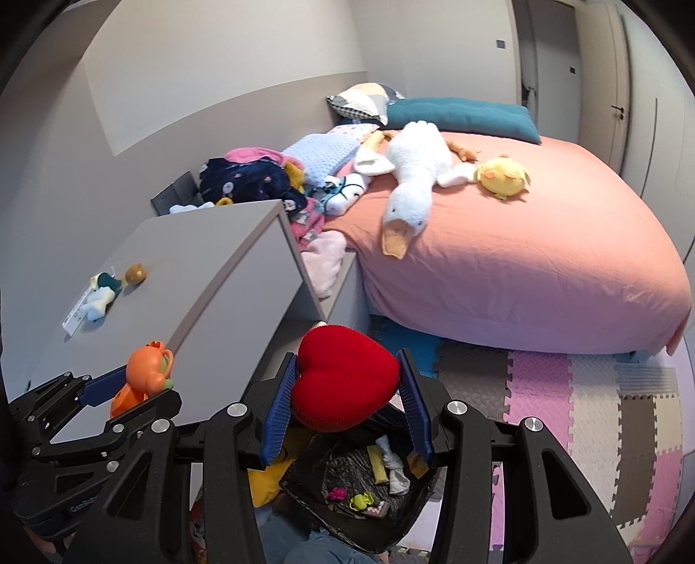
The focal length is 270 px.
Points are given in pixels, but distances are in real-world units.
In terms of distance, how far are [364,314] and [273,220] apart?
0.610m

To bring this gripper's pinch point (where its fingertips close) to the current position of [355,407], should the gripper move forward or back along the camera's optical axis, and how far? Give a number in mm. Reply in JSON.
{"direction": "back", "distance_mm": 31}

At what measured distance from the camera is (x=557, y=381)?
0.745 meters

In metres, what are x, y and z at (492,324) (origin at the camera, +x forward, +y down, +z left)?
(0.807, 0.111, -0.492)

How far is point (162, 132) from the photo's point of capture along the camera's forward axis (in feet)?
1.788

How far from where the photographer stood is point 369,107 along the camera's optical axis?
1.460 m

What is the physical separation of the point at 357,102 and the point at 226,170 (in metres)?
1.277

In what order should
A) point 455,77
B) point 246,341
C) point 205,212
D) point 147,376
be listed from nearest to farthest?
point 147,376 → point 246,341 → point 205,212 → point 455,77

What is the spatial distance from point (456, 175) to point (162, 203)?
1.012 meters

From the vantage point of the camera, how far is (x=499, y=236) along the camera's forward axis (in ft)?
2.240

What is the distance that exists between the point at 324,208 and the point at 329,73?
1379 millimetres

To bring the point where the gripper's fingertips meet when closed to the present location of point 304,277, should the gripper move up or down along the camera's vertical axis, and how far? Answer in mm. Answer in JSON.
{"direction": "up", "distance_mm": 65}

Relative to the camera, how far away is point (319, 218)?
2.673 ft

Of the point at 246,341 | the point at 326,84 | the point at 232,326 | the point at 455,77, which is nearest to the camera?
the point at 232,326

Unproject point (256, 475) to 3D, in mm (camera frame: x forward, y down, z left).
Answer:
(649, 571, 283)

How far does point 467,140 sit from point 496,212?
82.7 centimetres

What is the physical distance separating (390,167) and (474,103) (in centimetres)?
123.4

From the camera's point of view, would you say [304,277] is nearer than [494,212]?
Yes

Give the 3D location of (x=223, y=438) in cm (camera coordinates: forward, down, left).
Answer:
(6.0, 4.1, 3.5)

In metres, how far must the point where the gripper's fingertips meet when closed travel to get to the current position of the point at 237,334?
0.277

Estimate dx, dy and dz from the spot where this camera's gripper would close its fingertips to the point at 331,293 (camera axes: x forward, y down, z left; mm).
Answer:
(568, -32, 43)

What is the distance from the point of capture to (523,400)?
0.745 metres

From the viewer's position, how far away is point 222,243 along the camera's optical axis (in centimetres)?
35.5

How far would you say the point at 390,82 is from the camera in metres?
2.059

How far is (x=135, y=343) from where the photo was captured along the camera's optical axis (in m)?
0.248

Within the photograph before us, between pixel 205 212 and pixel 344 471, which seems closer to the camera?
pixel 205 212

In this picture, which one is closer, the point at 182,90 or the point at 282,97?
the point at 182,90
